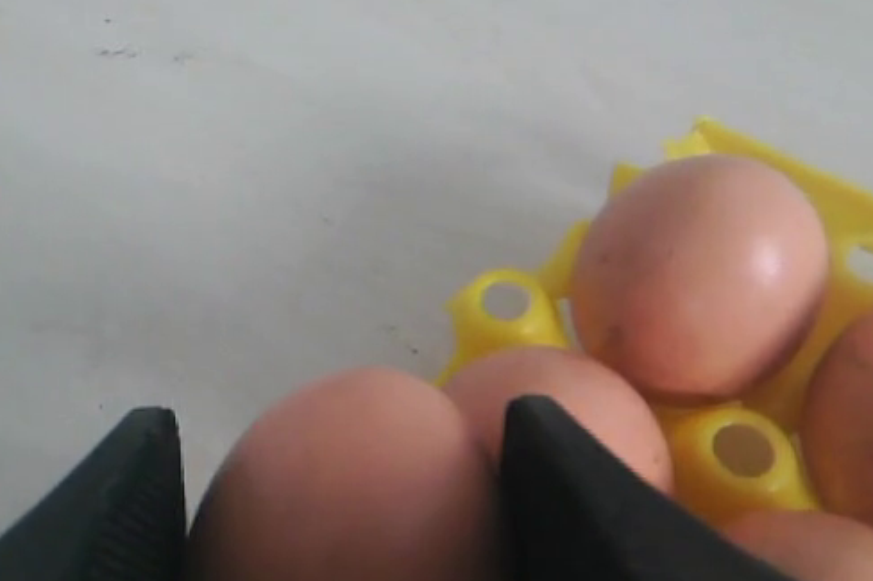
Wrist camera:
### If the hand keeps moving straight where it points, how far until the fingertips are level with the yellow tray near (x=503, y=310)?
Approximately 57 millimeters.

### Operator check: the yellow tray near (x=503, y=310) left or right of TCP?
The yellow tray near (x=503, y=310)? right.

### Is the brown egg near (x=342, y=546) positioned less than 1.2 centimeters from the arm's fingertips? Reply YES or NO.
NO.

